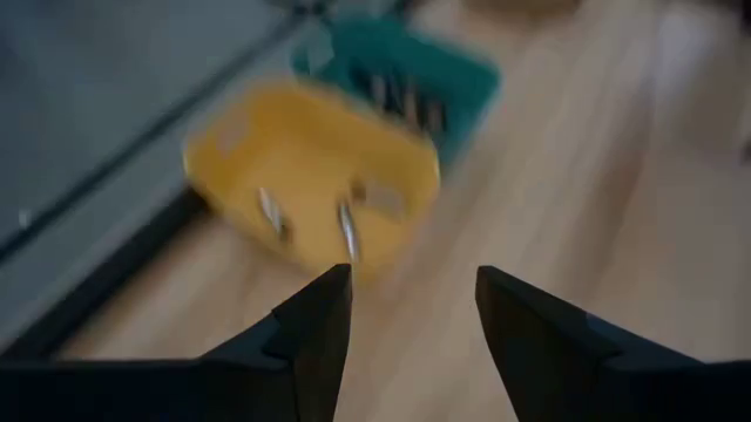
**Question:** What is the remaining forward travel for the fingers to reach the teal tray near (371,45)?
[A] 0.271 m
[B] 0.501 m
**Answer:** [A] 0.271 m

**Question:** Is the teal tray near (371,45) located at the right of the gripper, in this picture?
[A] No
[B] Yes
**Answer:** [A] No

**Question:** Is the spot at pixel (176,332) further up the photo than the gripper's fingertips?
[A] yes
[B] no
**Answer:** [B] no

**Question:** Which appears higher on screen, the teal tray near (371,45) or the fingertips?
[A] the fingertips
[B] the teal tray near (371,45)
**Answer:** [B] the teal tray near (371,45)

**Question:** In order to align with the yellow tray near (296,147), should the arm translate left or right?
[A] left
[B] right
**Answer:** [A] left

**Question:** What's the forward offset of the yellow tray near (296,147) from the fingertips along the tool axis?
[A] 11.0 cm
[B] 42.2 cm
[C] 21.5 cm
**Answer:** [C] 21.5 cm

